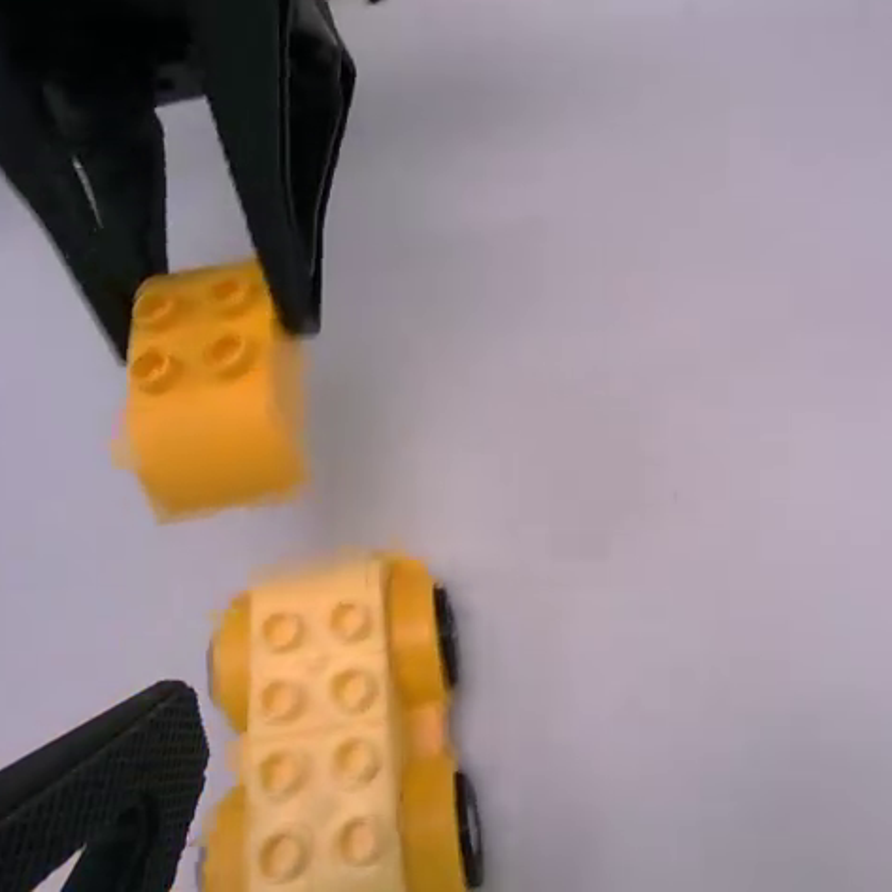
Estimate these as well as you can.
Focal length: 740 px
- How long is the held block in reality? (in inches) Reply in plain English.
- 2.1 inches.
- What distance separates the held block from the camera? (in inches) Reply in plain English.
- Maybe 6.0 inches.
